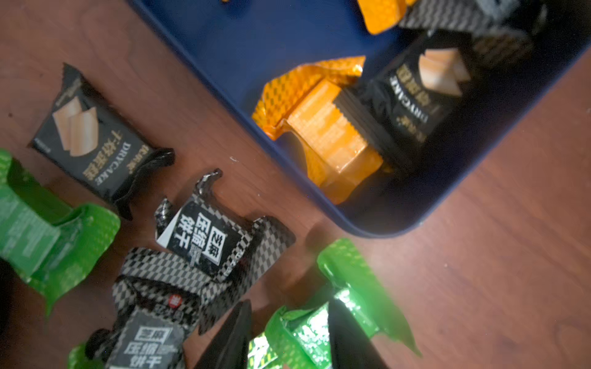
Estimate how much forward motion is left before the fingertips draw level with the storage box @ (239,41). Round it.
Roughly 10 cm ahead of the tips.

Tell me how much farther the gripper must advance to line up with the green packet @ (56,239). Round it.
3 cm forward.

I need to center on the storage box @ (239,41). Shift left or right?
Left.

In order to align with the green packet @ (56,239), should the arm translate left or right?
From what I can see, left.

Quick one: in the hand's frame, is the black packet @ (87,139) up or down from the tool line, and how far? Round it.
Go 6 cm up.

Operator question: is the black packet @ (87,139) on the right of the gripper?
no

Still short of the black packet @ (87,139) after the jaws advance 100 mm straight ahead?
no

